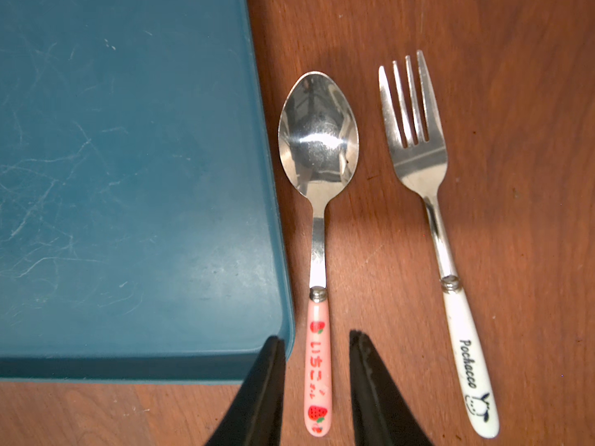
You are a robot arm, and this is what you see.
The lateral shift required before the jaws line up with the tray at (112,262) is 11.5 centimeters to the left.
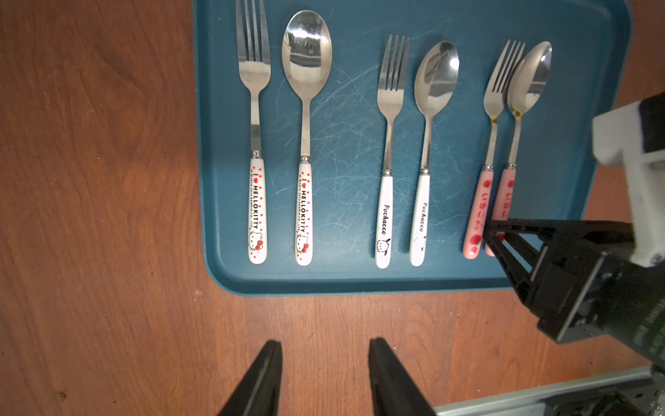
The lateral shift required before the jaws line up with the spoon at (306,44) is 1.6 centimeters to the left.
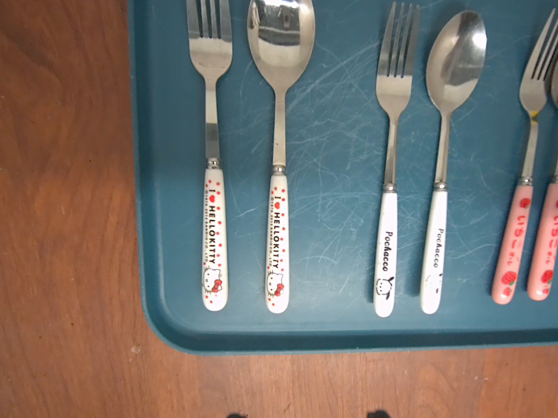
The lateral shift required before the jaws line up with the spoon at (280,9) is 1.6 centimeters to the left.
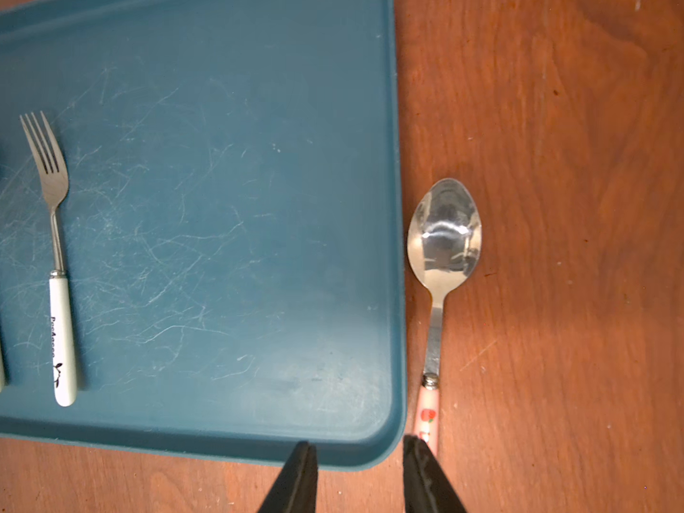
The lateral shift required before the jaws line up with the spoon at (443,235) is 3.7 centimeters to the right.
